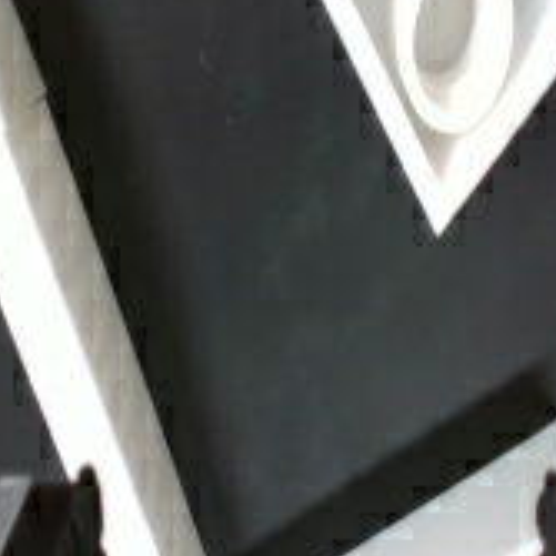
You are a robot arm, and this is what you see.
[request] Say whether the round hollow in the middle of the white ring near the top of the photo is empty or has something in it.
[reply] The hollow in the middle of the ring looks empty.
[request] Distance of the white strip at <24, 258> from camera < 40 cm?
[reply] yes
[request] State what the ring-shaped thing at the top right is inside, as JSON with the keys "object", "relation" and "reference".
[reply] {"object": "ring", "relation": "in", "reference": "white frame with a pointed corner"}
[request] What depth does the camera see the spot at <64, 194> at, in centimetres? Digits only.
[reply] 18.8
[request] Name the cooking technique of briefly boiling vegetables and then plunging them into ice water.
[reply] Blanching
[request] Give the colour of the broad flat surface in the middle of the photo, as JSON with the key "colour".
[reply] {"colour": "dark grey"}
